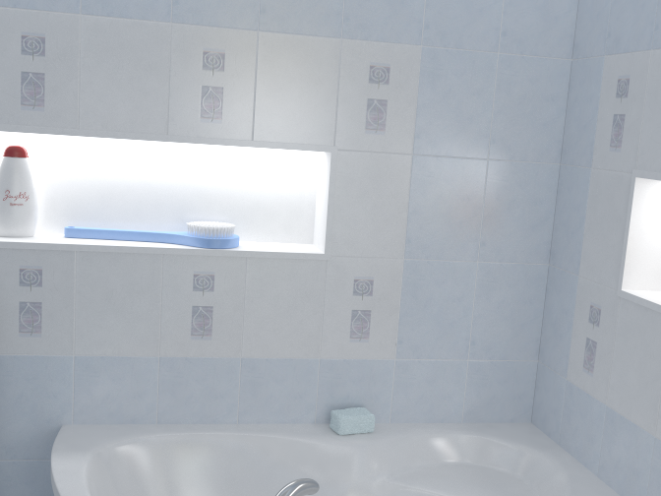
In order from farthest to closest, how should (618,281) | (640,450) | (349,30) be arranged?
(349,30), (618,281), (640,450)

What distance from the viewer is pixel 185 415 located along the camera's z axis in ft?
8.97

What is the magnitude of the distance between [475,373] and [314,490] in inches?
45.0

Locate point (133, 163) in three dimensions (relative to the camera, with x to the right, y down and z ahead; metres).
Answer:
(-0.62, -0.27, 2.78)

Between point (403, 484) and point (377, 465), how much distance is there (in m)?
0.10

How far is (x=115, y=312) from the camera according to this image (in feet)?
8.67

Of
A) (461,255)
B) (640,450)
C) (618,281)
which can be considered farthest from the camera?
(461,255)

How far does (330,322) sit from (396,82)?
2.56ft

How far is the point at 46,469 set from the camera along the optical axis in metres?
2.67

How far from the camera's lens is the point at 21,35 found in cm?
248

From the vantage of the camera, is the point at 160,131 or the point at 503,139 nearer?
the point at 160,131

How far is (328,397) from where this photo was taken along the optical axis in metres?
2.82

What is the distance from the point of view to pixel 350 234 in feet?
9.03

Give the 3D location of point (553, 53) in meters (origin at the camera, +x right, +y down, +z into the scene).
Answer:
(0.71, -0.62, 2.79)

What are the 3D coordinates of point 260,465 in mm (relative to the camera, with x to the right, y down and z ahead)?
(-217, 671, 2670)

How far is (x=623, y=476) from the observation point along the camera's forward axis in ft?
7.86

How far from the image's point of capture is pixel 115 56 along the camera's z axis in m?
2.53

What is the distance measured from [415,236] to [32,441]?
1345 millimetres

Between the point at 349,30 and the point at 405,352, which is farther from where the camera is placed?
the point at 405,352

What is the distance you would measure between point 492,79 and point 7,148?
1.50 metres

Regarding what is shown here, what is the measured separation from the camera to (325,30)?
264 cm

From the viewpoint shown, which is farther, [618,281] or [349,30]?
[349,30]

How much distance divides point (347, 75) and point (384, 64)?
119 mm
